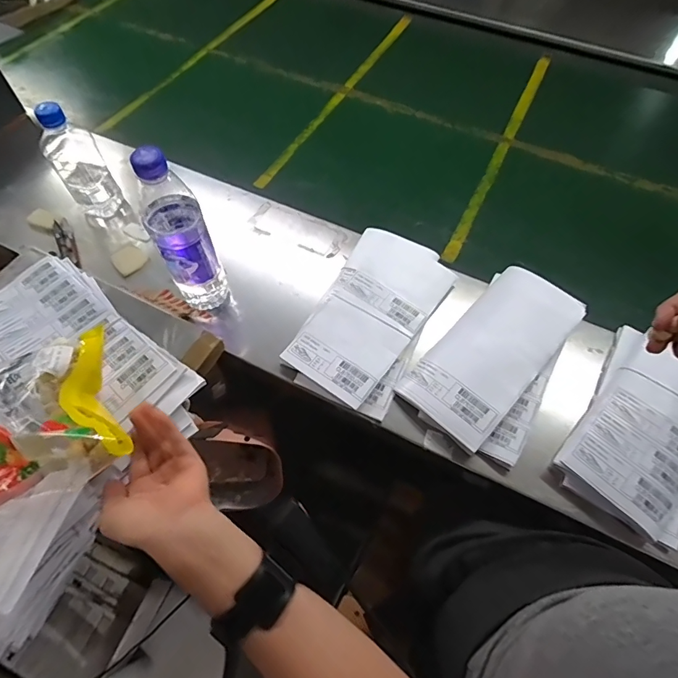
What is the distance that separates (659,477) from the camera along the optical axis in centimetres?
46.0

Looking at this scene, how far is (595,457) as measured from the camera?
0.471 meters

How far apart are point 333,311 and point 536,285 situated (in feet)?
0.914

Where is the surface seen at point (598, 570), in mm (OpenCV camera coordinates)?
(231, 206, 381)

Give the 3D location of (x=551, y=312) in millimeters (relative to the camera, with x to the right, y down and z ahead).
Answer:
(281, -36, 567)

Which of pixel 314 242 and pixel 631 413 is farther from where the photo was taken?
pixel 314 242

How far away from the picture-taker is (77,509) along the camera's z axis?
0.403 m

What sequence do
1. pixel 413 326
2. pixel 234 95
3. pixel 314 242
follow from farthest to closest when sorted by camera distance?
pixel 234 95
pixel 314 242
pixel 413 326

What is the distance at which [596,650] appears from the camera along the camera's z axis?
19.3cm

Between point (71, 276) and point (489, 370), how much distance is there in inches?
21.09

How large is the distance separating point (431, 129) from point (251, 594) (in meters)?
0.852

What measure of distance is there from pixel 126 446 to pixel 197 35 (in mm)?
1545

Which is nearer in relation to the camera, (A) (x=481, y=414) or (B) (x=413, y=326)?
(A) (x=481, y=414)

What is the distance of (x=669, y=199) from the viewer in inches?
29.45

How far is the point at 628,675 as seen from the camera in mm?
179

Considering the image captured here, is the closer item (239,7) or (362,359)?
(362,359)

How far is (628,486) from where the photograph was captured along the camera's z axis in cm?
45.6

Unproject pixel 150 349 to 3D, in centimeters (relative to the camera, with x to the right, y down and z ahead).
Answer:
(-21.4, 1.2, 48.7)

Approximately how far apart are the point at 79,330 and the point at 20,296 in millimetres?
94

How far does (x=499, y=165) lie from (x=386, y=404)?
0.543m

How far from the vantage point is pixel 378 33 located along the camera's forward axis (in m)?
1.113

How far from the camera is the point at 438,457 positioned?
496 millimetres

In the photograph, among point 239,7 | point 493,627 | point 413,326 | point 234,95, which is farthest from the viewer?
point 239,7
